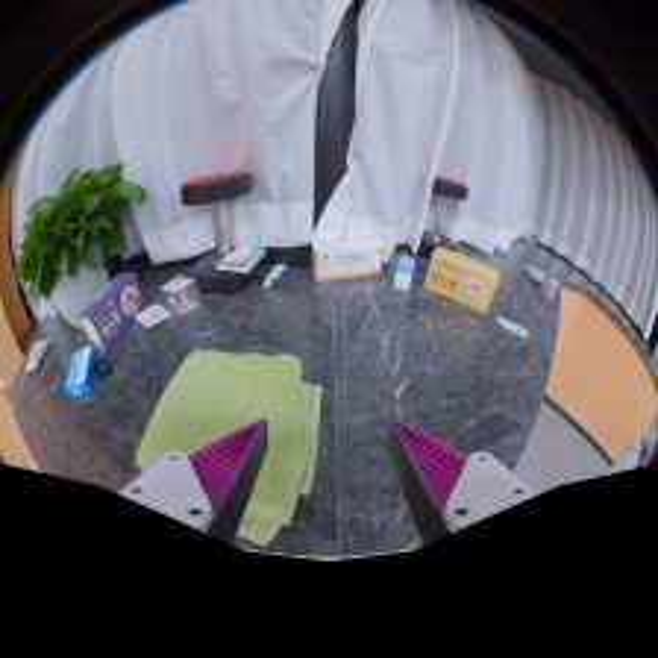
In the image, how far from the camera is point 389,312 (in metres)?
0.522

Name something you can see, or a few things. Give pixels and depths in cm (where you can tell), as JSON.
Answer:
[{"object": "green towel", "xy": [242, 418]}, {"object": "dark desk", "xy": [412, 368], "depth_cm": 40.5}]

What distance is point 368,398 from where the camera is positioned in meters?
0.360

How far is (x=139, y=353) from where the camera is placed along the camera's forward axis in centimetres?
39.2

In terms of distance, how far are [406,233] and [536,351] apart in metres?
0.494

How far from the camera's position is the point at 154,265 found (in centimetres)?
67.1

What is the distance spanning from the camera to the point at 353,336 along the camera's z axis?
1.513 ft

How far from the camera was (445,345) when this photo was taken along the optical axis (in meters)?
0.451

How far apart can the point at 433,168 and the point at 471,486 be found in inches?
29.20

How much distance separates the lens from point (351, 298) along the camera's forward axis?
556mm

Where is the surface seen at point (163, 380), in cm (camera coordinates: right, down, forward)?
(-27.5, 8.6, 35.4)

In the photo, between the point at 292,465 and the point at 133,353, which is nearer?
the point at 292,465

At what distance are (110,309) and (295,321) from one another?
402mm

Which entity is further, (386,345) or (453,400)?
(386,345)

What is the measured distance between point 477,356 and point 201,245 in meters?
0.708

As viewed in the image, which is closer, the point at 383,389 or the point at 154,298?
the point at 383,389

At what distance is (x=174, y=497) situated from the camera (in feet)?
0.208

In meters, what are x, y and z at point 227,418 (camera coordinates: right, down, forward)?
(-0.126, 0.112, 0.288)
